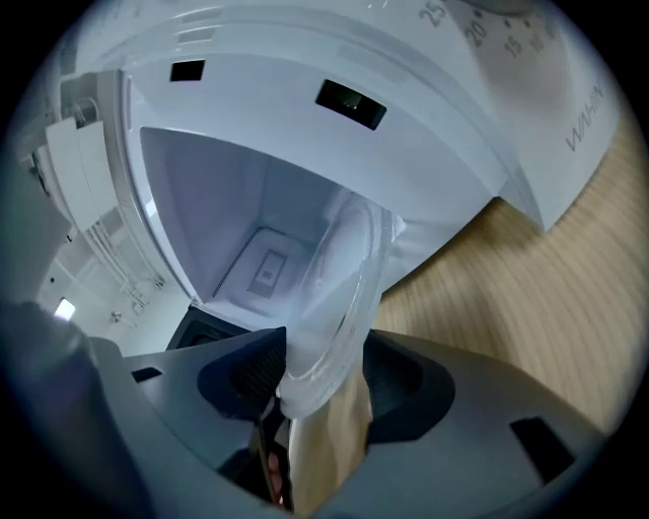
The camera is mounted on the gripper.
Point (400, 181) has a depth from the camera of 2.2 inches.
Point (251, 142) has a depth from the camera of 2.0 inches.
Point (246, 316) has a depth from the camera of 10.1 inches.
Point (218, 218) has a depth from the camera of 8.0 inches.
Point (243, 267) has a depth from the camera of 12.9 inches.
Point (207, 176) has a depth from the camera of 5.5 inches.
